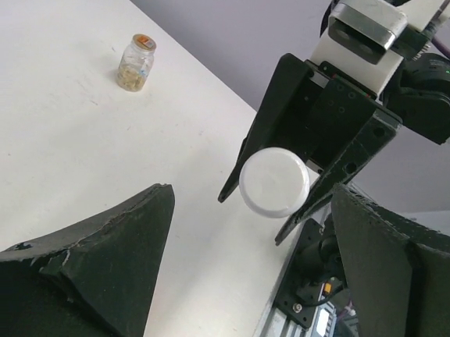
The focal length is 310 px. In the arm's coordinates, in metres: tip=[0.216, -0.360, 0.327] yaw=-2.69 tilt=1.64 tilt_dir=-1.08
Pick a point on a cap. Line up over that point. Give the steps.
Cap: pixel (273, 182)
Where the gripper would land: (108, 330)
Gap right in the picture ≈ 0.029 m
Gap up in the picture ≈ 0.030 m
Picture right, in the arm's axes = (cos(yaw), sin(yaw)) = (cos(-2.69), sin(-2.69)) = (-0.900, -0.436)
Picture up, in the arm's axes = (-sin(yaw), cos(yaw)) = (0.436, -0.900)
Move = gap right * picture right + gap up * picture up = 0.029 * (-0.900, -0.436) + 0.030 * (0.436, -0.900) = (-0.013, -0.040) m
Goal = tip + move = (0.216, -0.360) + (-0.013, -0.040) = (0.203, -0.400) m
Length of the move = sqrt((-0.013)^2 + (-0.040)^2) = 0.042 m
Already lined up (within 0.02 m)? 0.042 >= 0.02, so no
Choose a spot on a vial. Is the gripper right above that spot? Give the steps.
Vial: pixel (137, 60)
Where the gripper would land: (108, 330)
Gap right in the picture ≈ -0.093 m (measured parallel to the ground, though from here the point appears right of the landing spot)
Gap up in the picture ≈ 0.375 m
Picture right, in the arm's axes = (cos(yaw), sin(yaw)) = (cos(-2.69), sin(-2.69)) = (-0.900, -0.436)
Picture up, in the arm's axes = (-sin(yaw), cos(yaw)) = (0.436, -0.900)
Move = gap right * picture right + gap up * picture up = -0.093 * (-0.900, -0.436) + 0.375 * (0.436, -0.900) = (0.247, -0.297) m
Goal = tip + move = (0.216, -0.360) + (0.247, -0.297) = (0.463, -0.657) m
Length of the move = sqrt(0.247^2 + (-0.297)^2) = 0.386 m
Lined up (within 0.02 m)? 0.386 >= 0.02, so no
